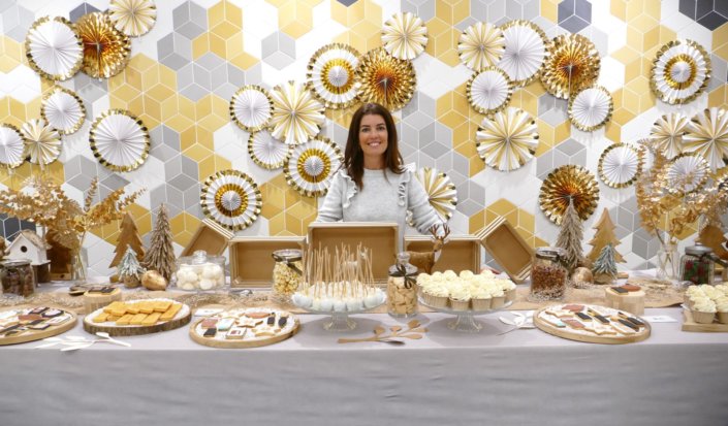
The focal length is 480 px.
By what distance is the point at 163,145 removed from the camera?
3662 millimetres

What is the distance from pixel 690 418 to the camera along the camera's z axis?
148cm

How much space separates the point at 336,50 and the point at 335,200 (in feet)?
4.56

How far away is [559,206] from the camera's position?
3.77 metres

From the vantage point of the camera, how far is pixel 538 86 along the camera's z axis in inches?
144

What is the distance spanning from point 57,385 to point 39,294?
0.72m

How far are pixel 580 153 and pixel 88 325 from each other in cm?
347

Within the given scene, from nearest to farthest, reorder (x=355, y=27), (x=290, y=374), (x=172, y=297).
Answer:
(x=290, y=374) < (x=172, y=297) < (x=355, y=27)

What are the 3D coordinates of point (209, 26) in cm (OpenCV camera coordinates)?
(-114, -138, 356)

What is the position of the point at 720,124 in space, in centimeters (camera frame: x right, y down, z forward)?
(276, -69, 373)

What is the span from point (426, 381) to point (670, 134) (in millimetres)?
3362

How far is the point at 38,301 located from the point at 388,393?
1.45m

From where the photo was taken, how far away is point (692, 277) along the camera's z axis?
201 cm

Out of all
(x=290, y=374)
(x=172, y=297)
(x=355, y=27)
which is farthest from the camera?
(x=355, y=27)

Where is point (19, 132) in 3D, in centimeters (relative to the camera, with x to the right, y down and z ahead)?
(-258, -60, 361)

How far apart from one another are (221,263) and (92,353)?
1.96 ft

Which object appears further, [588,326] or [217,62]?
[217,62]

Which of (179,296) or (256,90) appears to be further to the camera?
(256,90)

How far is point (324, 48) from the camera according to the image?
355 cm

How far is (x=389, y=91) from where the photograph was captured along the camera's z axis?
3.59 meters

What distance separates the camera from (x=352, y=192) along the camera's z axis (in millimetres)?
2697

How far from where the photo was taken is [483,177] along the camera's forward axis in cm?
375

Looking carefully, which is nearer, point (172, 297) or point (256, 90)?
point (172, 297)
